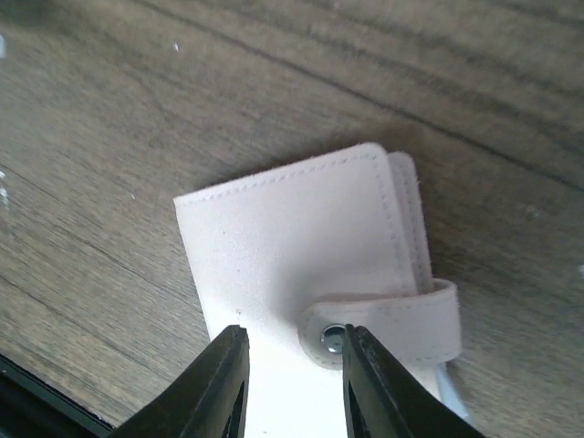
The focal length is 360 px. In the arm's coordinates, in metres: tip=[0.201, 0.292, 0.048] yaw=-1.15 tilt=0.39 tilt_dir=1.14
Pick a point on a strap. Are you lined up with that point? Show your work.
Strap: at (416, 328)
Going straight down, the gripper lands at: (309, 322)
Gap right in the picture: about 0.031 m
Gap up in the picture: about 0.001 m
Picture right, in the arm's axes = (cos(yaw), sin(yaw)) = (cos(-1.15), sin(-1.15)) = (0.408, -0.913)
Picture up, in the arm's axes = (-sin(yaw), cos(yaw)) = (0.913, 0.408)
Move = gap right * picture right + gap up * picture up = 0.031 * (0.408, -0.913) + 0.001 * (0.913, 0.408) = (0.014, -0.028) m
Target = tip + move = (0.201, 0.292) + (0.014, -0.028) = (0.215, 0.264) m
Distance to move = sqrt(0.014^2 + (-0.028)^2) = 0.031 m
Lined up (within 0.02 m)? 0.031 >= 0.02, so no
